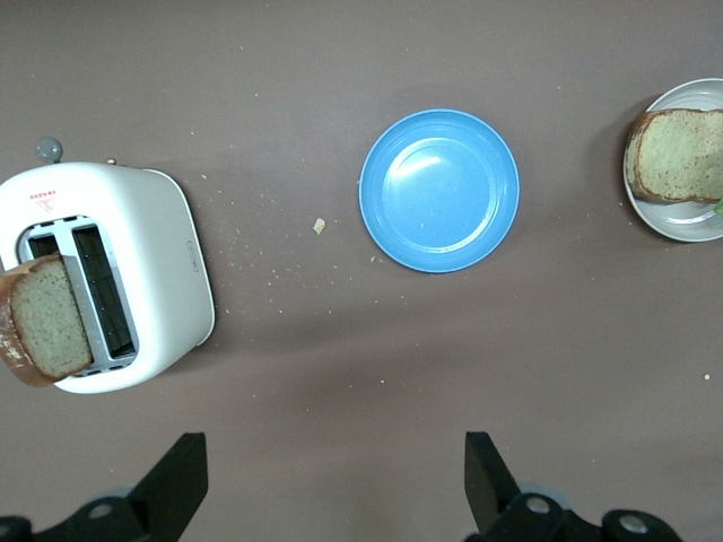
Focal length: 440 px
In this picture, how far from the camera is point (x=469, y=393)?
a. 223 millimeters b. 601 millimeters c. 987 millimeters d. 366 millimeters
b
Which is nearer to the camera, would you say: point (x=679, y=437) or point (x=71, y=304)?
a. point (x=679, y=437) b. point (x=71, y=304)
b
Work out how far point (x=475, y=159) is from the camera's viewpoint.
a. 546 millimeters b. 1273 millimeters c. 834 millimeters
a
camera to point (x=490, y=52) distance pls
a. 271 millimeters b. 538 millimeters
b
From where this photo was taken, how far away is point (x=16, y=225)?
a. 4131 millimeters b. 1892 millimeters c. 866 millimeters d. 397 millimeters
d
Can you tell how far point (x=377, y=283) is from the camera?
a. 365 millimeters b. 578 millimeters
b
Point (x=679, y=437) from point (x=16, y=225), distance?
a. 1257 millimeters b. 843 millimeters
b
